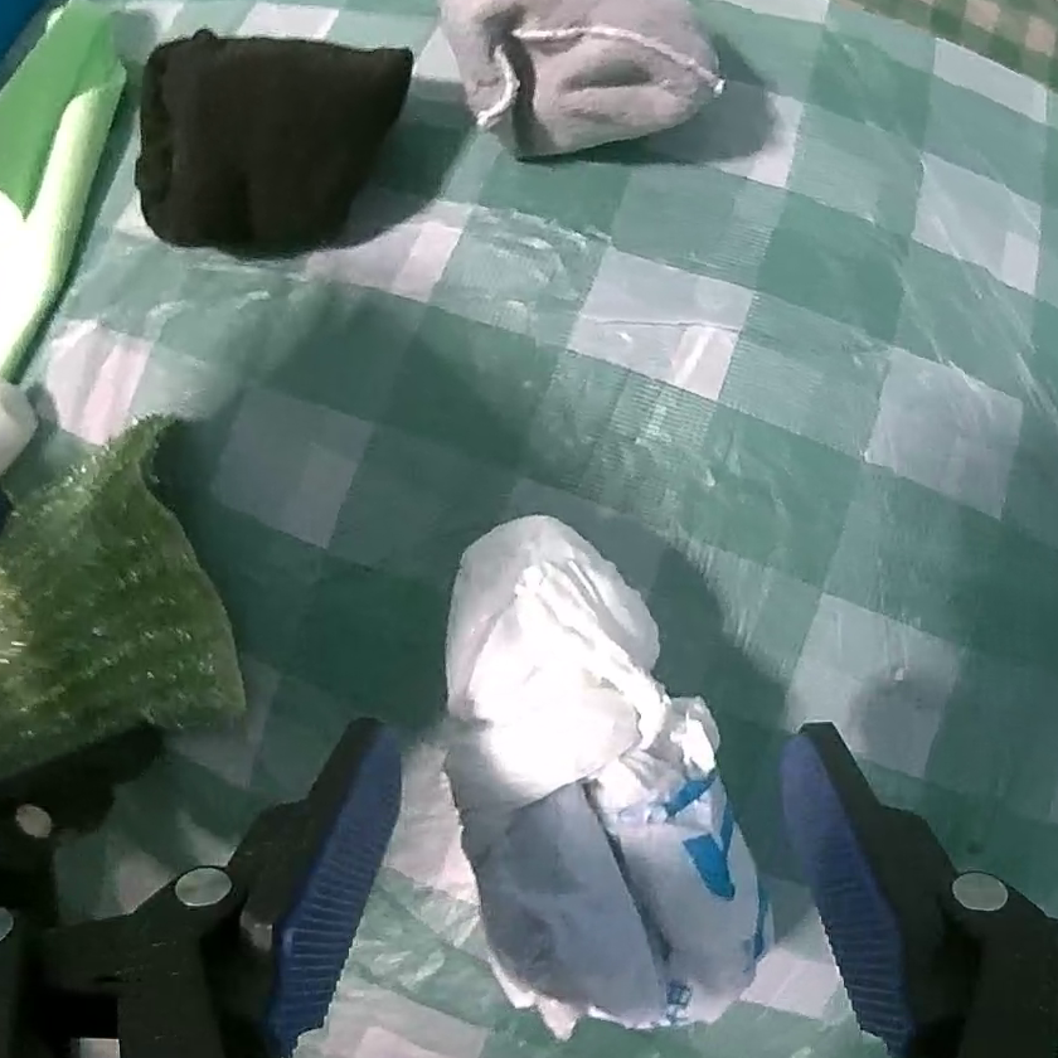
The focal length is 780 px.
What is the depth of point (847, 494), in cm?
16.0
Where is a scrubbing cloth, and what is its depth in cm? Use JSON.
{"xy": [86, 627], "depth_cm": 15.3}
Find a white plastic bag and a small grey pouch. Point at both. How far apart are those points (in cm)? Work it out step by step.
White plastic bag: pixel (624, 906), depth ≈ 11.2 cm
Small grey pouch: pixel (574, 53), depth ≈ 13.7 cm
Offset in the image plane ≈ 15.7 cm
Depth offset = 13.7 − 11.2 = 2.5 cm
Straight-line distance = √(offset in the image plane² + depth offset²) = √(15.7² + 2.5²) = 15.9 cm
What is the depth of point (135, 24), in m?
0.193
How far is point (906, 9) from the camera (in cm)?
52.5
